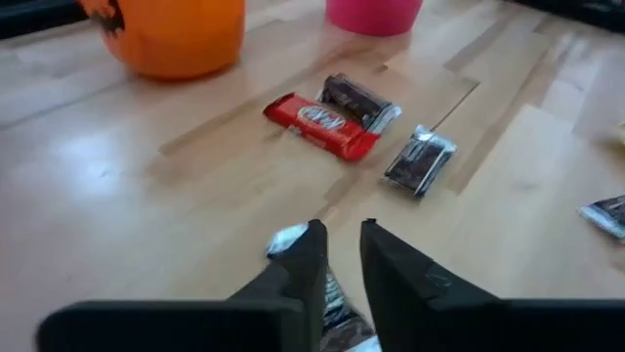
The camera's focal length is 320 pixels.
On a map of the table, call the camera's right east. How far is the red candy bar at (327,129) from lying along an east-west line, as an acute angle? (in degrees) about 36 degrees
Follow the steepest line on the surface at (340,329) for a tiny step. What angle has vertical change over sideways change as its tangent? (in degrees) about 20 degrees
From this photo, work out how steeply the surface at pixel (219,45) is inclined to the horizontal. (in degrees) about 77 degrees
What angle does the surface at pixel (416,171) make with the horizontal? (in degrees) about 4 degrees
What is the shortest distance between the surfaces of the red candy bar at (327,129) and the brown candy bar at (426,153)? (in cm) about 1.9cm
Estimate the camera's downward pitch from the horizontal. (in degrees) about 47 degrees
